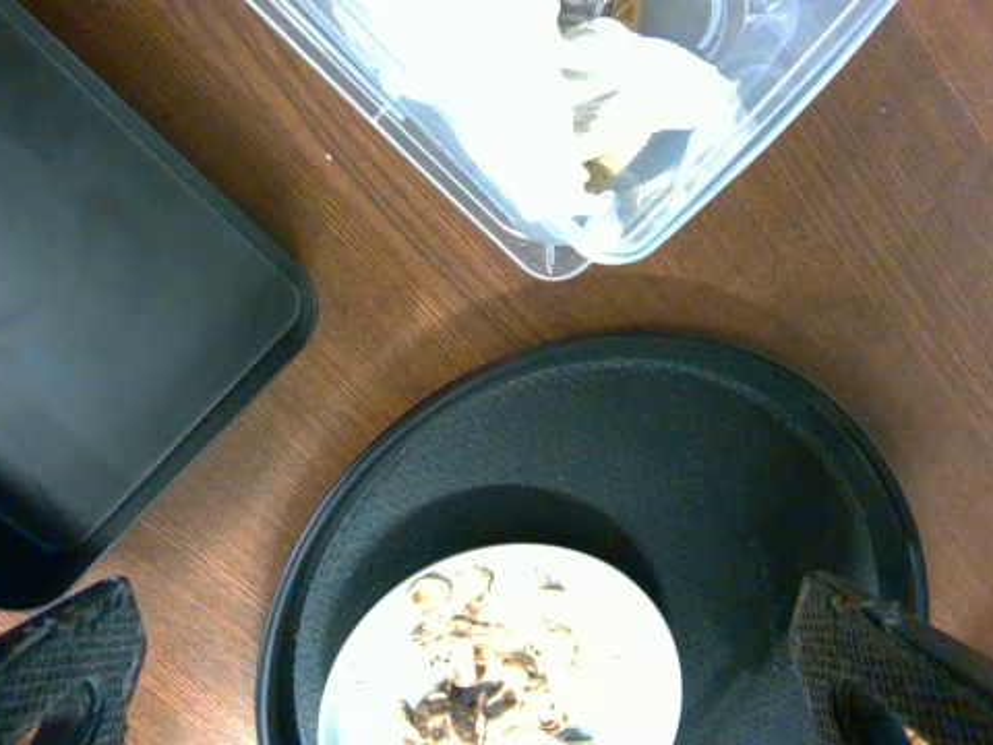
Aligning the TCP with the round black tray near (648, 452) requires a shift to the right.
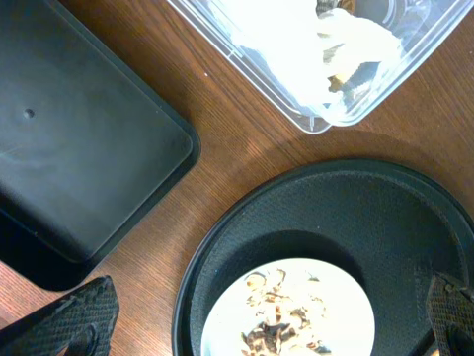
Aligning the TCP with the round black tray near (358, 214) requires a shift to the right.
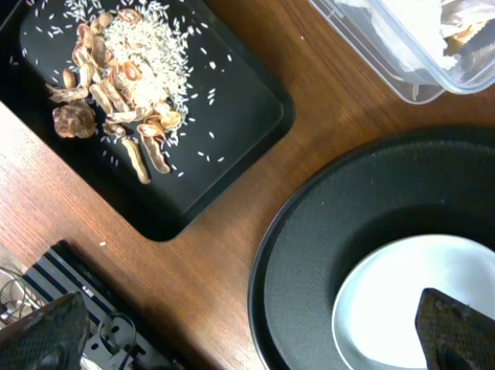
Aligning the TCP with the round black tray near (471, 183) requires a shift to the right.
